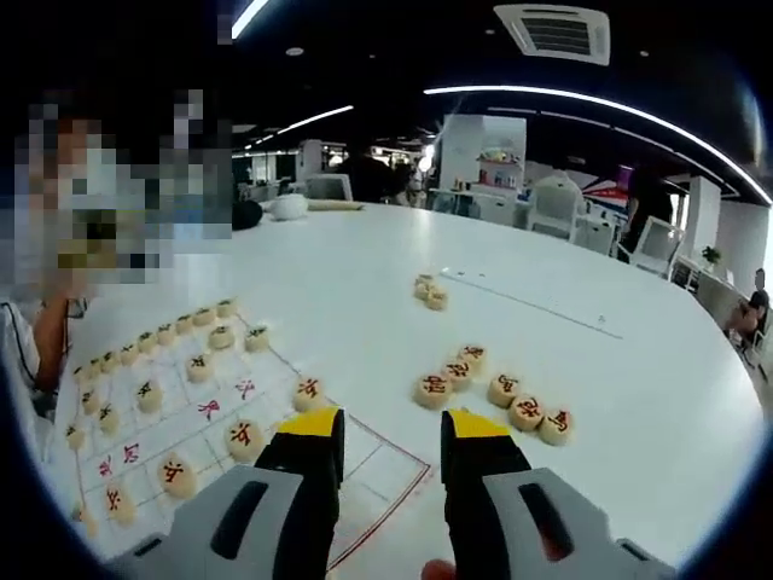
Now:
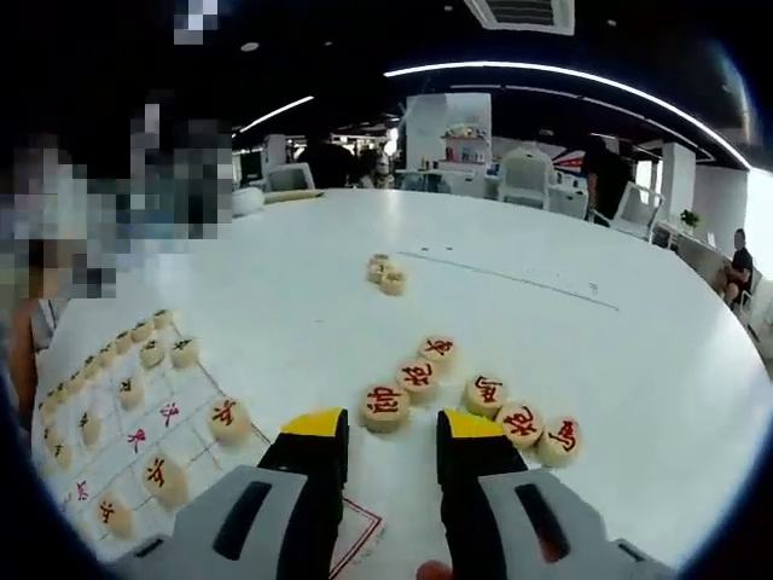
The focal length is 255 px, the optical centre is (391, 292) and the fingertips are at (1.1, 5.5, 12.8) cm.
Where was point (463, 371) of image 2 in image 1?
[490, 371]
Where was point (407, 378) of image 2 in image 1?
[451, 371]
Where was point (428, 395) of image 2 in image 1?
[464, 385]
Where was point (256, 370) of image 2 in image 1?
[327, 359]
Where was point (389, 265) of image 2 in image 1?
[433, 285]
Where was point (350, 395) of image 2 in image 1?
[406, 381]
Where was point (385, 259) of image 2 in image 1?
[430, 279]
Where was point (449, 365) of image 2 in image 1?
[481, 365]
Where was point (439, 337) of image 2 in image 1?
[474, 345]
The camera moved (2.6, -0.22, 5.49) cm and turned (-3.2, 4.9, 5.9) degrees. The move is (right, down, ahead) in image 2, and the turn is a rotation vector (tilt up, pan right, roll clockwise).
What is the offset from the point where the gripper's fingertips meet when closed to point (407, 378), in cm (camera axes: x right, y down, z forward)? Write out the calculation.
Same point in image 1: (451, 371)
Lens distortion: small
Corrected for the turn = (451, 371) rotated by (3.2, -4.9, -5.9) degrees = (434, 349)
Shift in y = 349 - 378 = -29 px
Pixels from centre = 349 - 292 = 57 px
Depth = (focal length * move down - pixels from centre * move ahead) / shift = (255 * (-0.22) - 57 * 5.49) / (-29) = (-56.1 - 312.93) / (-29) = -369.03 / (-29) = 12.7 cm
Right of the camera ~ 0.8 cm
Down from the camera ~ 4.5 cm
From the fingertips = (right, down, depth) - fingertips = (0.8, 4.5, 12.7) - (1.1, 5.5, 12.8) = (-0.3, -1.0, -0.1) cm
Would closing now pinch that exact spot? maybe
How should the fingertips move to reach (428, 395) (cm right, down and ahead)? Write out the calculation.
Same point in image 1: (464, 385)
Lens distortion: small
Corrected for the turn = (464, 385) rotated by (3.2, -4.9, -5.9) degrees = (448, 361)
Shift in y = 361 - 395 = -34 px
Pixels from centre = 361 - 292 = 69 px
Depth = (focal length * move down - pixels from centre * move ahead) / shift = (255 * (-0.22) - 69 * 5.49) / (-34) = (-56.1 - 378.81) / (-34) = -434.91 / (-34) = 12.8 cm
Right of the camera ~ 2.0 cm
Down from the camera ~ 5.5 cm
From the fingertips = (right, down, depth) - fingertips = (2.0, 5.5, 12.8) - (1.1, 5.5, 12.8) = (0.9, 0.0, 0.0) cm
Would closing now pinch that exact spot? yes
